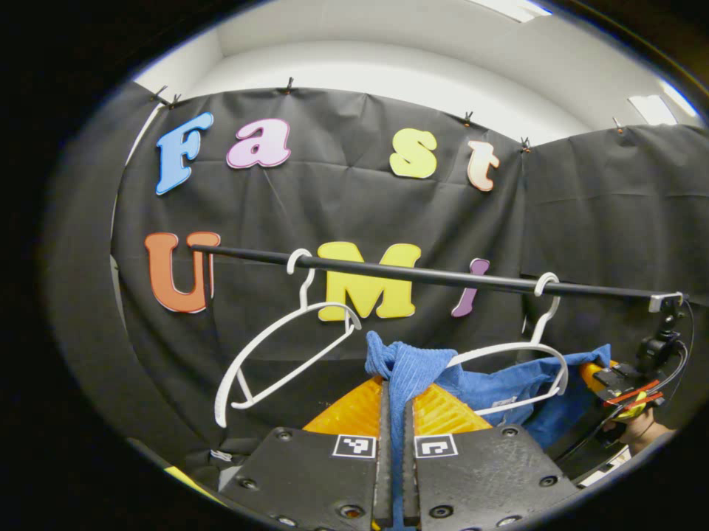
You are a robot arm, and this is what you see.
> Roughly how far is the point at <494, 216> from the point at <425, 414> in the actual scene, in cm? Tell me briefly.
Around 86.2 cm, point to point.
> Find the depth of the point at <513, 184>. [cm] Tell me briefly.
75.2 cm or so.
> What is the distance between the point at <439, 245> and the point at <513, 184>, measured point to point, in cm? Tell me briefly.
Roughly 46.9 cm in a straight line.
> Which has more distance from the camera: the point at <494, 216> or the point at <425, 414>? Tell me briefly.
It's the point at <494, 216>.
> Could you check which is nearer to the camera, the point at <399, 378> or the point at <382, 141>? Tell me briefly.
It looks like the point at <399, 378> is nearer.
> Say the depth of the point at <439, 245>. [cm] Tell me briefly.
That's 74.1 cm.
